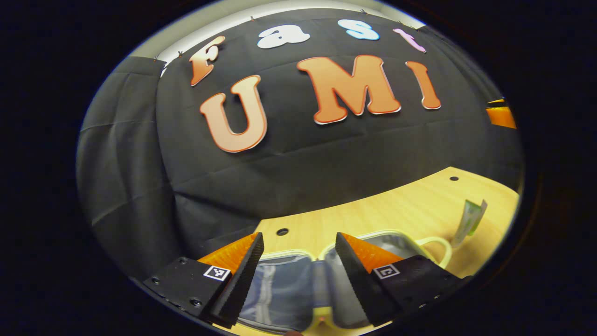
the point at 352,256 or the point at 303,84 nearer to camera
the point at 352,256
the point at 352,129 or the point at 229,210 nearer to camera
the point at 352,129
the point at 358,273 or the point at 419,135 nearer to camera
the point at 358,273
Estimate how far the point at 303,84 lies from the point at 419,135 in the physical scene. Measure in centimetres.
about 56.9 cm
